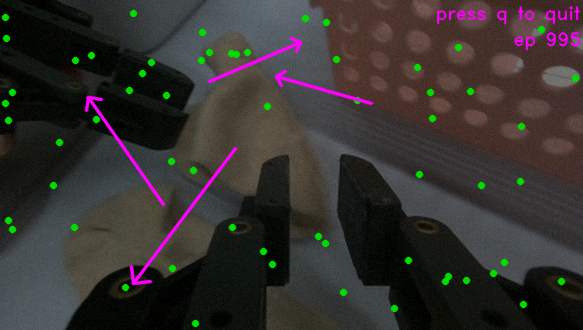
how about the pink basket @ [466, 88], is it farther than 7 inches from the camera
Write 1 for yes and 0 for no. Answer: 0
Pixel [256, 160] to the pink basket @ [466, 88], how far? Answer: About 3.6 inches, straight-line.
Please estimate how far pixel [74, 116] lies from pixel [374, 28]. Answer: approx 5.0 inches
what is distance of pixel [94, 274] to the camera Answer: It's 5.7 inches away.
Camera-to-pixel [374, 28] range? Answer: 4.6 inches.
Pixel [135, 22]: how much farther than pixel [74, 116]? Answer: About 3.3 inches.
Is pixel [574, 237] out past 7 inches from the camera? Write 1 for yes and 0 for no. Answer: 0
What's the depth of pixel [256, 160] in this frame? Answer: Estimated at 5.3 inches.
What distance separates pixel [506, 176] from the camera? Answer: 5.3 inches, roughly.
